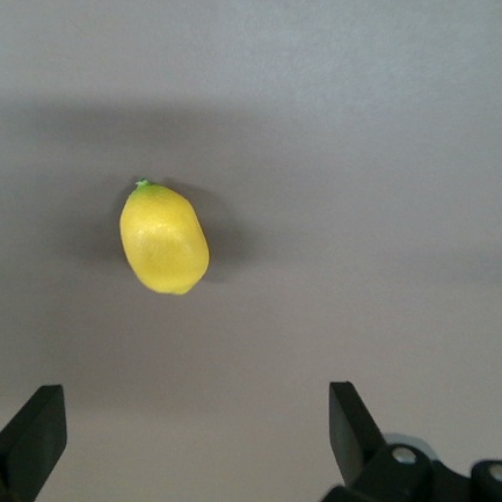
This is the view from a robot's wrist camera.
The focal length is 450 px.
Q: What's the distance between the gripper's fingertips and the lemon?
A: Looks like 173 mm.
